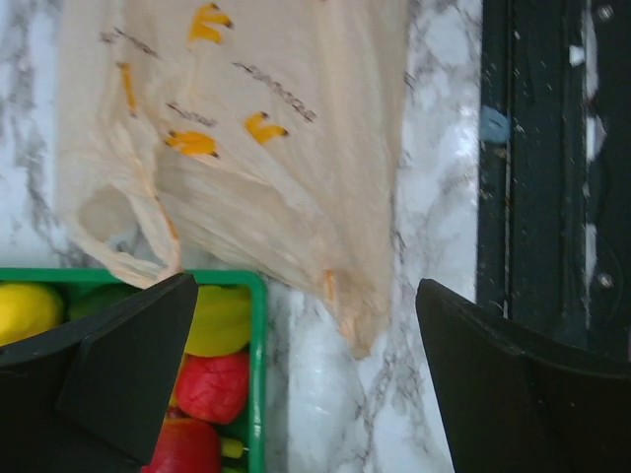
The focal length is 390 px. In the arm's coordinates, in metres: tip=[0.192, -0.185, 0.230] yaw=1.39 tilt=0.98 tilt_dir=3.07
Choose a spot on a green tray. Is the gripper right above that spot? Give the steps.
Green tray: pixel (86, 278)
Spot straight below the gripper: (342, 285)
Offset right in the picture ≈ -0.224 m
Offset up in the picture ≈ 0.006 m
Picture right, in the arm's axes = (cos(yaw), sin(yaw)) = (cos(1.39), sin(1.39)) = (0.180, 0.984)
Picture up, in the arm's axes = (-sin(yaw), cos(yaw)) = (-0.984, 0.180)
Move = offset right × picture right + offset up × picture up = -0.224 × (0.180, 0.984) + 0.006 × (-0.984, 0.180) = (-0.046, -0.219) m
New position = tip + move = (0.192, -0.185) + (-0.046, -0.219) = (0.146, -0.404) m
Distance to move = √((-0.046)² + (-0.219)²) = 0.224 m
Lined up (within 0.02 m)? 0.224 ≥ 0.02, so no
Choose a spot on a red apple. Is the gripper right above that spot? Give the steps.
Red apple: pixel (211, 386)
Spot straight below the gripper: (342, 285)
Offset right in the picture ≈ -0.107 m
Offset up in the picture ≈ -0.083 m
Picture right, in the arm's axes = (cos(yaw), sin(yaw)) = (cos(1.39), sin(1.39)) = (0.180, 0.984)
Picture up, in the arm's axes = (-sin(yaw), cos(yaw)) = (-0.984, 0.180)
Move = offset right × picture right + offset up × picture up = -0.107 × (0.180, 0.984) + (-0.083) × (-0.984, 0.180) = (0.062, -0.120) m
New position = tip + move = (0.192, -0.185) + (0.062, -0.120) = (0.254, -0.305) m
Distance to move = √(0.062² + (-0.120)²) = 0.135 m
Lined up (within 0.02 m)? 0.135 ≥ 0.02, so no
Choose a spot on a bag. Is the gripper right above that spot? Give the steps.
Bag: pixel (231, 125)
Spot straight below the gripper: (342, 285)
Offset right in the picture ≈ -0.090 m
Offset up in the picture ≈ 0.131 m
Picture right, in the arm's axes = (cos(yaw), sin(yaw)) = (cos(1.39), sin(1.39)) = (0.180, 0.984)
Picture up, in the arm's axes = (-sin(yaw), cos(yaw)) = (-0.984, 0.180)
Move = offset right × picture right + offset up × picture up = -0.090 × (0.180, 0.984) + 0.131 × (-0.984, 0.180) = (-0.145, -0.065) m
New position = tip + move = (0.192, -0.185) + (-0.145, -0.065) = (0.047, -0.250) m
Distance to move = √((-0.145)² + (-0.065)²) = 0.159 m
Lined up (within 0.02 m)? 0.159 ≥ 0.02, so no
